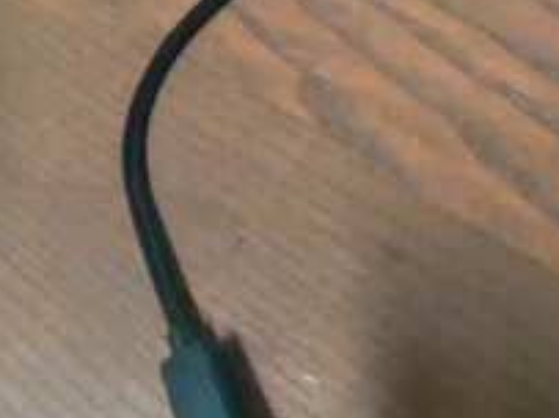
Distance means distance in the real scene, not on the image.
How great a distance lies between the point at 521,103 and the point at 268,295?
7.8 cm

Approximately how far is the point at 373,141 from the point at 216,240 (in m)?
0.046

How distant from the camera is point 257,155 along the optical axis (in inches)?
9.00

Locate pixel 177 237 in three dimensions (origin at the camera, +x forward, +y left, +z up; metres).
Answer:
(0.224, 0.026, -0.007)

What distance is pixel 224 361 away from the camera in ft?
0.685

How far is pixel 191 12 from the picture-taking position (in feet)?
0.819

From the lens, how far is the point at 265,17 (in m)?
0.245

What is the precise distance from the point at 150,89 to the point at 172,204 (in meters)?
0.036

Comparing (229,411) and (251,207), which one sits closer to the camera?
(229,411)

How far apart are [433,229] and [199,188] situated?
0.059 meters

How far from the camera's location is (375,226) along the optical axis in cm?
21.5

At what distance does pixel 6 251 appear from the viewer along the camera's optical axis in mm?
231

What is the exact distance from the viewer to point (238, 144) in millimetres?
231

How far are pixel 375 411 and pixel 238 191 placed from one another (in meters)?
0.064

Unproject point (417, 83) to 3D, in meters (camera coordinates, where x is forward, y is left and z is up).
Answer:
(0.228, -0.035, 0.032)

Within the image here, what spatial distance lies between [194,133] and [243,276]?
4.3cm

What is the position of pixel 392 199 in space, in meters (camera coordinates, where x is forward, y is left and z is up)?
(0.217, -0.027, 0.003)

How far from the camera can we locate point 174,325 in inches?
8.38

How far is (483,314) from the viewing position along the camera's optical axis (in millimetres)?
203
